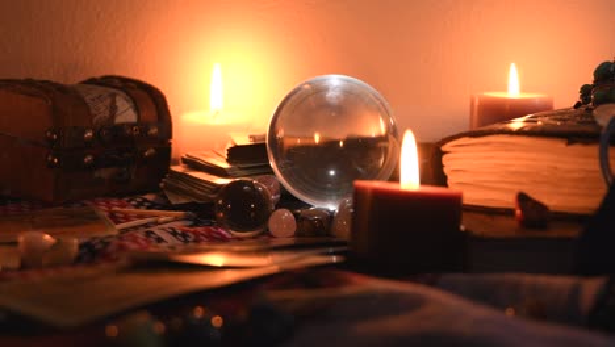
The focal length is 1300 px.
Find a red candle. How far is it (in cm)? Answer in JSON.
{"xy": [406, 222], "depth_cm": 80.9}
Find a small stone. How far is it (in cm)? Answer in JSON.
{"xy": [531, 212], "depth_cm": 84.4}
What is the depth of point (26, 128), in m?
1.066
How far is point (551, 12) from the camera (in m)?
1.333
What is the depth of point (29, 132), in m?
1.064
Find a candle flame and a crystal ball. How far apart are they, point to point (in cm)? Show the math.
Candle flame: at (409, 163), depth: about 82.3 cm
Crystal ball: at (331, 138), depth: about 99.3 cm
Gap across the image: about 5.0 cm
Depth gap = 99.3 - 82.3 = 17.0 cm
Straight-line distance = sqrt(gap across the image^2 + depth gap^2) = sqrt(5.0^2 + 17.0^2) = 17.7 cm
